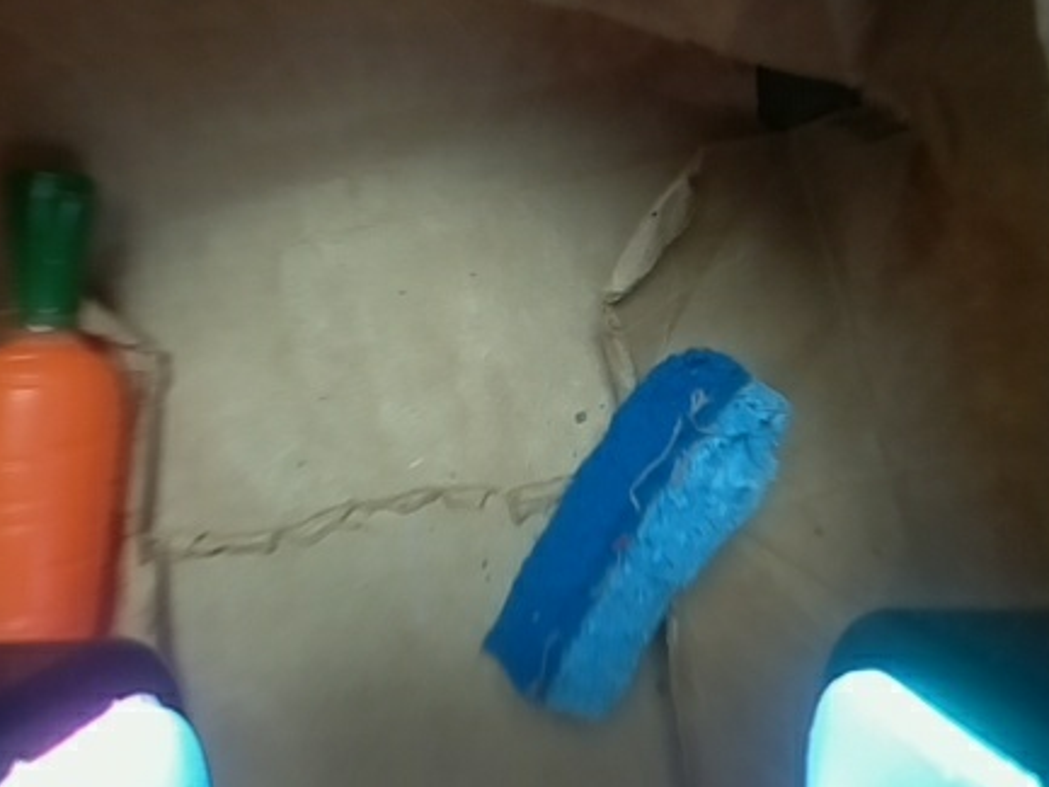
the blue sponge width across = 1.1 in.
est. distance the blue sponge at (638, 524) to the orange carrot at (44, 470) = 4.3 in.
